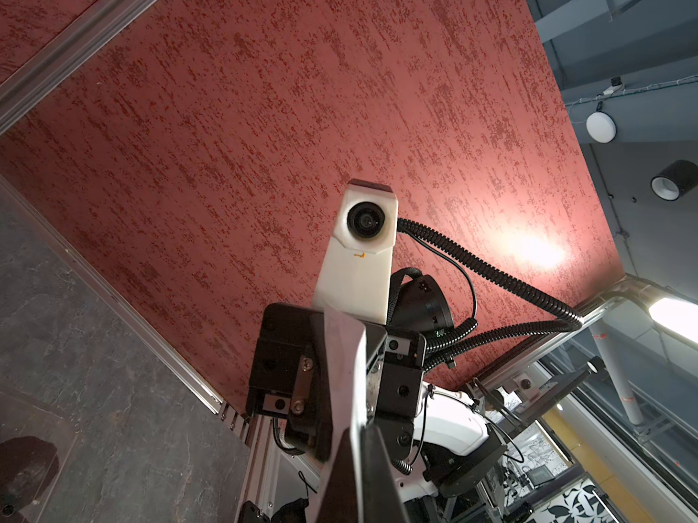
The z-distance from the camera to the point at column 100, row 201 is 64 centimeters.
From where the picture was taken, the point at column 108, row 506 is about 42 centimeters away.
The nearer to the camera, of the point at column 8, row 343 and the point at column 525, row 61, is the point at column 8, row 343.
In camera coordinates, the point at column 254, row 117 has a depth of 62 centimeters.
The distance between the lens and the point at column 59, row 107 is 59 centimeters.
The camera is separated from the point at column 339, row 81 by 61 centimeters.
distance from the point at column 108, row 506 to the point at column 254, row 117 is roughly 59 centimeters
